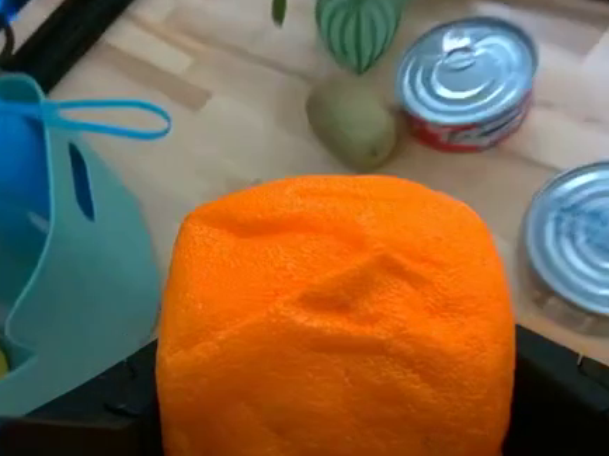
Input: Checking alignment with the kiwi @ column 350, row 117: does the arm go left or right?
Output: right
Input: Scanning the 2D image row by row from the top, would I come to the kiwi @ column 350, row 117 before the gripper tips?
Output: yes
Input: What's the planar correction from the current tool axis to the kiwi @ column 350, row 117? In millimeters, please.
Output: right: 17 millimeters, then up: 32 millimeters
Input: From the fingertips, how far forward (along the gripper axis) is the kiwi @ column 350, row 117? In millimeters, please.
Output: 201 millimeters
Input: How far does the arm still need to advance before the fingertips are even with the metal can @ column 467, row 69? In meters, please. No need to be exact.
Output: 0.21 meters
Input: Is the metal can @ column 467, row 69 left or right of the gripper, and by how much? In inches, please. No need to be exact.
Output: right: 4 inches
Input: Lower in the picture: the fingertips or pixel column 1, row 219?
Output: the fingertips
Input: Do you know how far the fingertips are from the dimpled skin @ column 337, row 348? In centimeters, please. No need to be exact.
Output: 4 centimeters
